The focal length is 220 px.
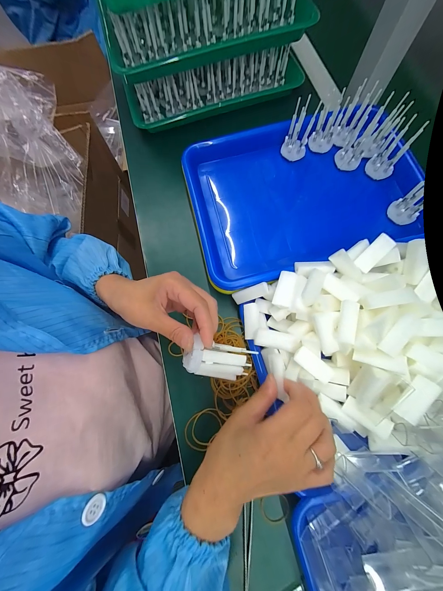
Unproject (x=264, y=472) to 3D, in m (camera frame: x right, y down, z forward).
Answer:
(0.036, 0.150, 0.183)

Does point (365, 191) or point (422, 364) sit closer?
point (422, 364)

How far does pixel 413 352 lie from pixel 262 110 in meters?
0.499

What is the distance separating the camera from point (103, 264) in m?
0.263

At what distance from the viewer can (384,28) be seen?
0.936 feet

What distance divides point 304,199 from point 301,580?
0.522 meters

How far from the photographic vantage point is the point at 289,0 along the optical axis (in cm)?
33.8

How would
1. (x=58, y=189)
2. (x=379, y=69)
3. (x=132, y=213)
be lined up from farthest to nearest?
1. (x=132, y=213)
2. (x=58, y=189)
3. (x=379, y=69)

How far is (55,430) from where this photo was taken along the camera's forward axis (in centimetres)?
17.4

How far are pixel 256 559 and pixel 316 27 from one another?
7.592 ft

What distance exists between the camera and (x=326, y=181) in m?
0.374

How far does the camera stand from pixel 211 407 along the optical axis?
0.288 metres

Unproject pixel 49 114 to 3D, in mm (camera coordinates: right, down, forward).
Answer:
(-348, -366, 437)

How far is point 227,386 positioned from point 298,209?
340 mm

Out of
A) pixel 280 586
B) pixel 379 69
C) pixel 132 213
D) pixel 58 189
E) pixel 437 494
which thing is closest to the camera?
pixel 437 494

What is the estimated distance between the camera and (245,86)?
0.426 meters

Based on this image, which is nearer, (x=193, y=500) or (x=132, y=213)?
(x=193, y=500)

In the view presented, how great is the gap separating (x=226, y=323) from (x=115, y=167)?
2.003ft

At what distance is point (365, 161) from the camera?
345 millimetres

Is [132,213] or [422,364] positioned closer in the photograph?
[422,364]

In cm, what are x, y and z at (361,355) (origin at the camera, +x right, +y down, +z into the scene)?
(14.9, 6.5, 23.1)

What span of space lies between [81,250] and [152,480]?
30.3 centimetres

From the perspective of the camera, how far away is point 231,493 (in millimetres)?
190
